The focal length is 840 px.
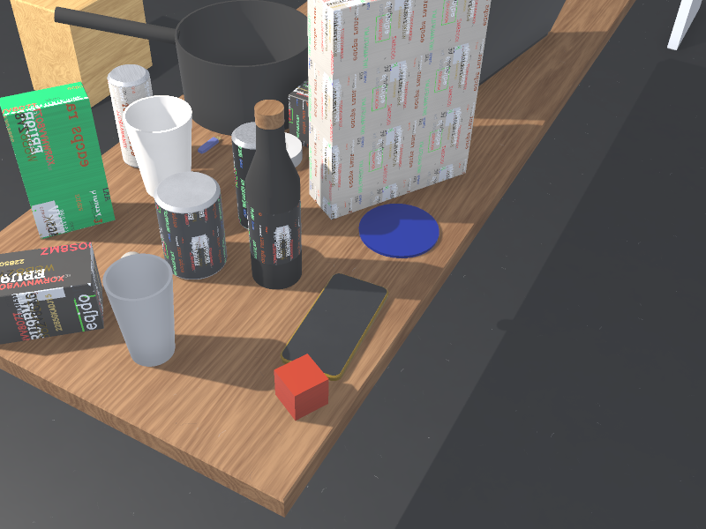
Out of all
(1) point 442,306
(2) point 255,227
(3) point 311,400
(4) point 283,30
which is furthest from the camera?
(1) point 442,306

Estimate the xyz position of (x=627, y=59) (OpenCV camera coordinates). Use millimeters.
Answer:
(886, -661, 2717)

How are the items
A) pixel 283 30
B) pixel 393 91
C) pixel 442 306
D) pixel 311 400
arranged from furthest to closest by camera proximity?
pixel 442 306 → pixel 283 30 → pixel 393 91 → pixel 311 400

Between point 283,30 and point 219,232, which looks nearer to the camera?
point 219,232

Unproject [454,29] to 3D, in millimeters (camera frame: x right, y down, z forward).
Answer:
(120, -277, 993)

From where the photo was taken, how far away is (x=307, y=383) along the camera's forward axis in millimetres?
840

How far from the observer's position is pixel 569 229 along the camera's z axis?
2.089 m

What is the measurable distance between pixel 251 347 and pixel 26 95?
38.3 centimetres

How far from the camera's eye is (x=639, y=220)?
83.53 inches

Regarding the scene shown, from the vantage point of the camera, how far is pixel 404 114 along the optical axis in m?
1.036

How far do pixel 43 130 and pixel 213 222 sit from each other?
21.8cm

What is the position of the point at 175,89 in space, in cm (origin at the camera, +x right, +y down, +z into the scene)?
(-53.0, -52.2, 251.3)

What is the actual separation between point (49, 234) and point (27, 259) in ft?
0.449

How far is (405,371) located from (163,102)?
0.861 m

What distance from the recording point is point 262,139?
86.6 cm

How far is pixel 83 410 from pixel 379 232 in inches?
16.25

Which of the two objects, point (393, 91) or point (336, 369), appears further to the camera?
point (393, 91)

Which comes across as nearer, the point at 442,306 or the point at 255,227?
the point at 255,227

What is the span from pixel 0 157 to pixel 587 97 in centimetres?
168.6

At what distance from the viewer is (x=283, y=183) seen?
2.935 ft

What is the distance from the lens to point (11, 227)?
41.68 inches

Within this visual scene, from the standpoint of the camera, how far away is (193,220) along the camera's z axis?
93.4 centimetres

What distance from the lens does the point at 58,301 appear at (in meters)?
0.896
